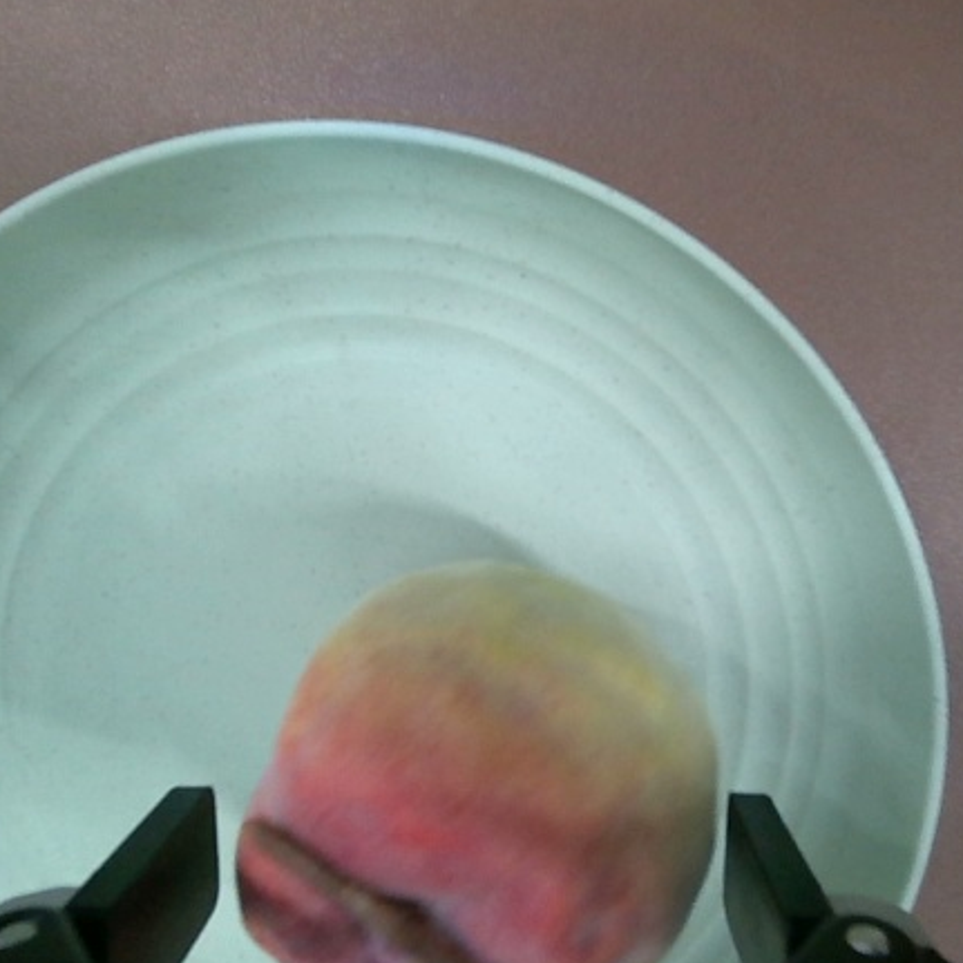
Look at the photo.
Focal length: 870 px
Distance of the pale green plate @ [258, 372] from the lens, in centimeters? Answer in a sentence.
The range from the camera to the pale green plate is 17.6 centimetres.
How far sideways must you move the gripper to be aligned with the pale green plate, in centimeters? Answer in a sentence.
The lateral offset of the pale green plate from the gripper fingertips is 4.6 centimetres left.
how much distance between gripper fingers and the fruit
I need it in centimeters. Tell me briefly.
Straight-line range from the fingertips to the fruit: 2.4 centimetres.
